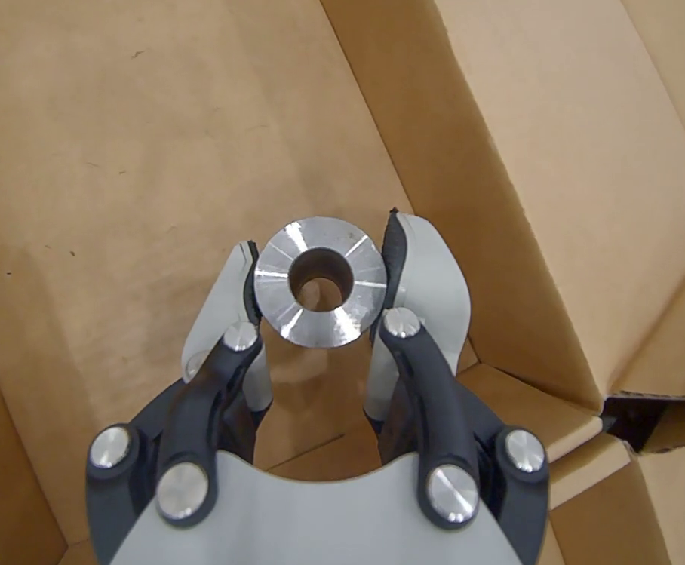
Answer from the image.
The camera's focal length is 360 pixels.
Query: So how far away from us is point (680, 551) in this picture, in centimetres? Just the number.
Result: 12.1
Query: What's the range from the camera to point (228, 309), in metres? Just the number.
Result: 0.101
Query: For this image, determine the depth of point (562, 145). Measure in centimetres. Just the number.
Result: 12.2
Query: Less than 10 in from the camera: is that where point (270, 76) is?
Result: yes
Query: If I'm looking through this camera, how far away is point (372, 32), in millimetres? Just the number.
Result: 137
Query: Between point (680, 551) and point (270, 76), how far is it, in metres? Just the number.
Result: 0.249
